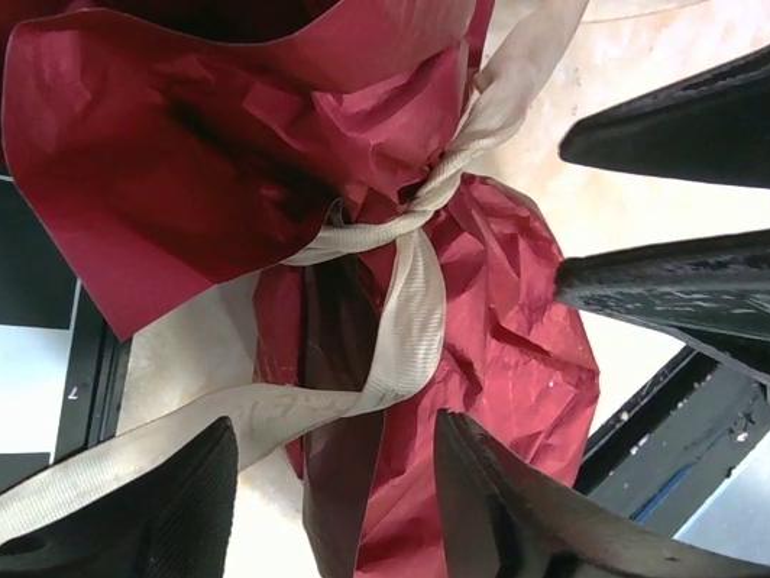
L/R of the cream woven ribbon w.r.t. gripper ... left
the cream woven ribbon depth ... 15 cm
